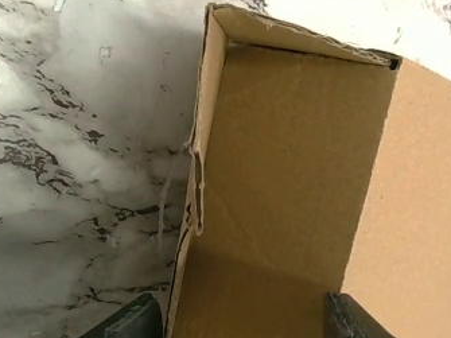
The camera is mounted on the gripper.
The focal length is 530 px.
The estimated depth of the cardboard at (352, 171) from the camera is 5.6 in.
To line the gripper up with the cardboard at (352, 171), it needs to move 1.2 in right.
